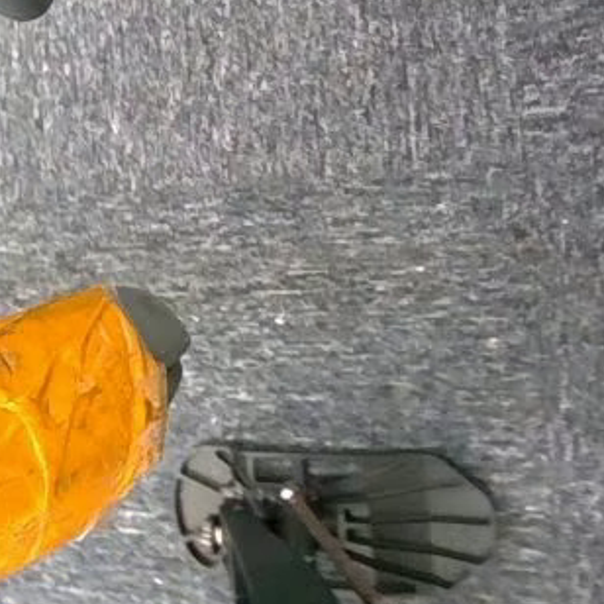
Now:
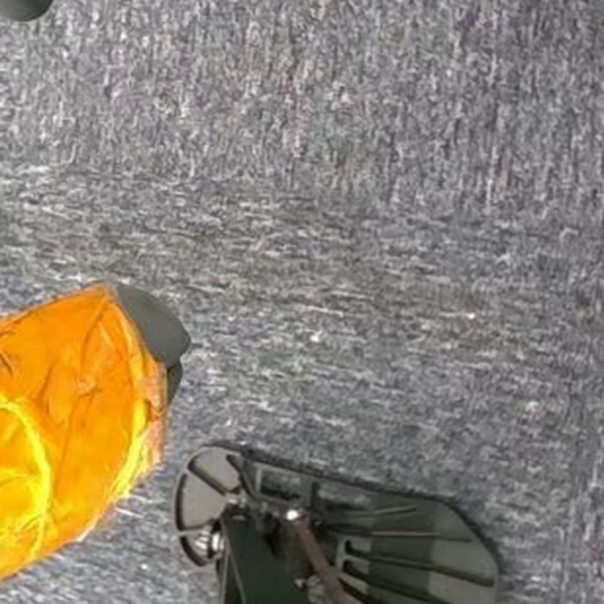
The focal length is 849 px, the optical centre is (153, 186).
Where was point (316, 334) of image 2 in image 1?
[279, 316]
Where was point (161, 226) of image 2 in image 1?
[113, 243]
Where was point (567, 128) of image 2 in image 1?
[473, 74]
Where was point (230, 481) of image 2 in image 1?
[223, 476]
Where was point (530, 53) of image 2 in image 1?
[426, 12]
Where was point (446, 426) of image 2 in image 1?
[417, 379]
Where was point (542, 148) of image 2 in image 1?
[454, 97]
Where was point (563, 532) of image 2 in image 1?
[546, 457]
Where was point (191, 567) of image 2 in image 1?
[202, 571]
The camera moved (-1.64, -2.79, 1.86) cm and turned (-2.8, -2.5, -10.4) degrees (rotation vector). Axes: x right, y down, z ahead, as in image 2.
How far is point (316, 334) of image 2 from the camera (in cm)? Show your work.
Same point in image 1: (279, 316)
Lens distortion: small
With the camera's turn undone = (279, 316) rotated by (2.8, 2.5, 10.4) degrees = (294, 299)
Shift in y = 299 - 334 = -35 px
Pixels from centre = 299 - 186 = 113 px
Depth = (focal length * move down - pixels from centre * move ahead) / shift = (849 * (-2.79) - 113 * 1.86) / (-35) = (-2368.71 - 210.18) / (-35) = -2578.89 / (-35) = 73.7 cm
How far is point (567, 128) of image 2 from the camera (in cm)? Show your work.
Same point in image 1: (473, 74)
Lens distortion: small
With the camera's turn undone = (473, 74) rotated by (2.8, 2.5, 10.4) degrees = (537, 94)
Shift in y = 94 - 128 = -34 px
Pixels from centre = 94 - 186 = -92 px
Depth = (focal length * move down - pixels from centre * move ahead) / shift = (849 * (-2.79) - (-92) * 1.86) / (-34) = (-2368.71 - (-171.12)) / (-34) = -2197.59 / (-34) = 64.6 cm
